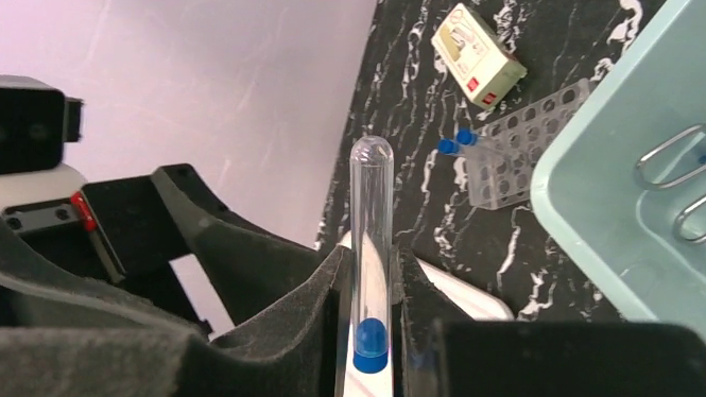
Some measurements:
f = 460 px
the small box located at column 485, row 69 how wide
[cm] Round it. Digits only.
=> 6
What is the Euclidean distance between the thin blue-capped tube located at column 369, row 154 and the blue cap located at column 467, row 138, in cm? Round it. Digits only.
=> 28
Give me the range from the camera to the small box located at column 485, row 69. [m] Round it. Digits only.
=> 0.45
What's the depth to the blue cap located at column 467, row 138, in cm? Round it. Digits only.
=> 40
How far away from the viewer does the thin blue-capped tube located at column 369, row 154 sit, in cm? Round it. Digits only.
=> 13
